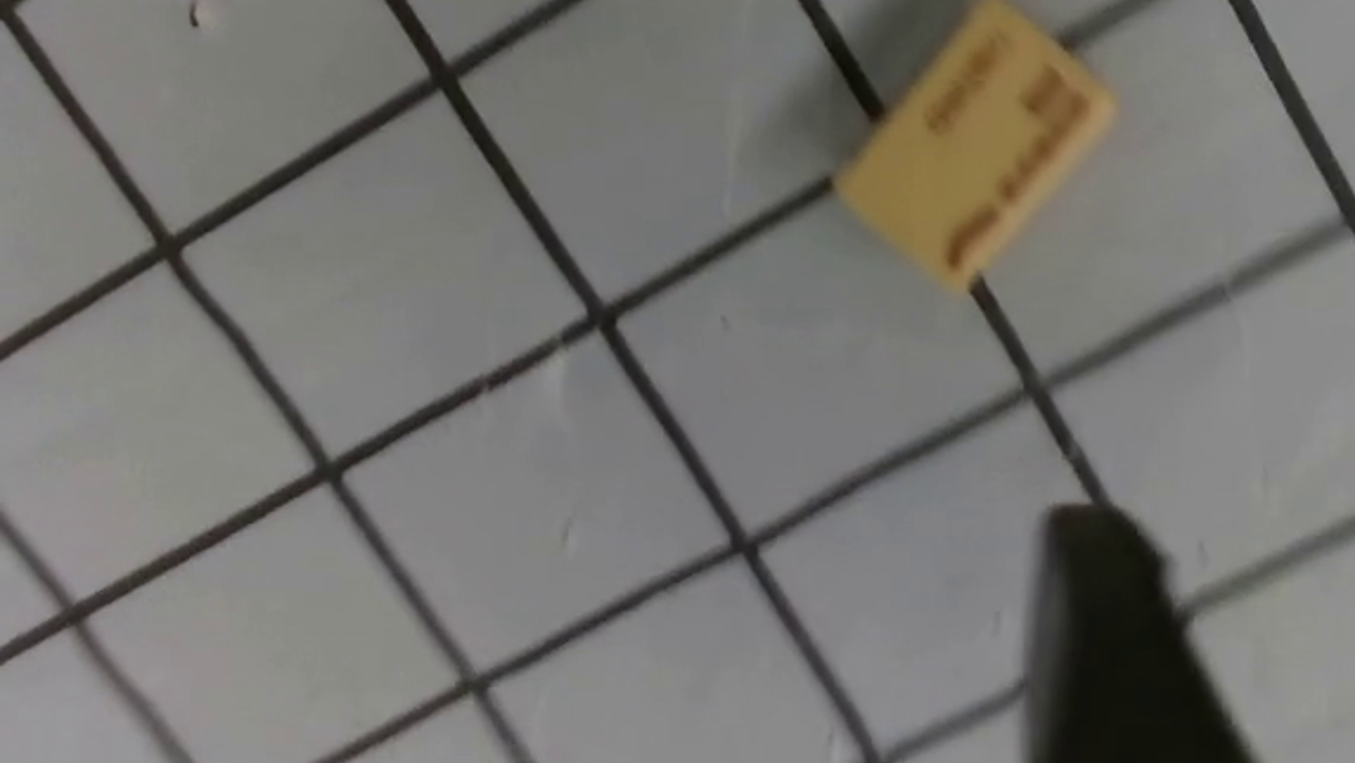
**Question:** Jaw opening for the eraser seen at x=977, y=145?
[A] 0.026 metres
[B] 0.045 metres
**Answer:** A

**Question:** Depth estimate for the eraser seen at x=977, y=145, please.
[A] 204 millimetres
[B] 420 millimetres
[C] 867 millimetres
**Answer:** A

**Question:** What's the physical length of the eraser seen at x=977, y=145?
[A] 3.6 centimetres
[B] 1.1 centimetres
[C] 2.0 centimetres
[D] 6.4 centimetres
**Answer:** A

